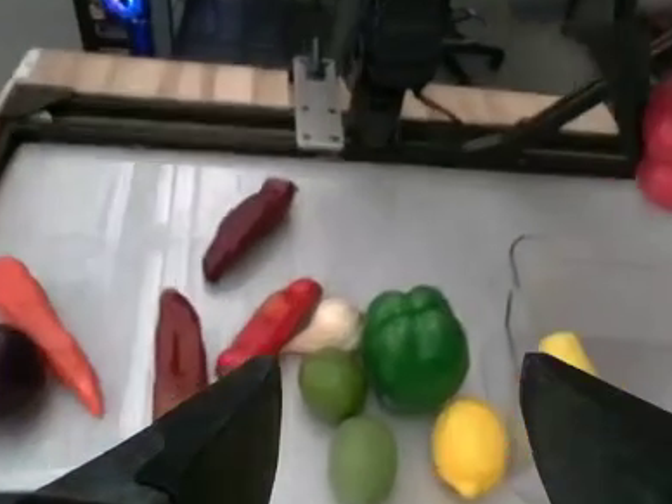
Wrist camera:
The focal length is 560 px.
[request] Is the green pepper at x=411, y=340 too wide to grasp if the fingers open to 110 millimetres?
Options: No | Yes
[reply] No
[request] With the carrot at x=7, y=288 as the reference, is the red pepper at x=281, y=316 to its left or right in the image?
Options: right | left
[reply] right
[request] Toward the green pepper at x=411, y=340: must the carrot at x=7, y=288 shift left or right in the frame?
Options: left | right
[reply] right
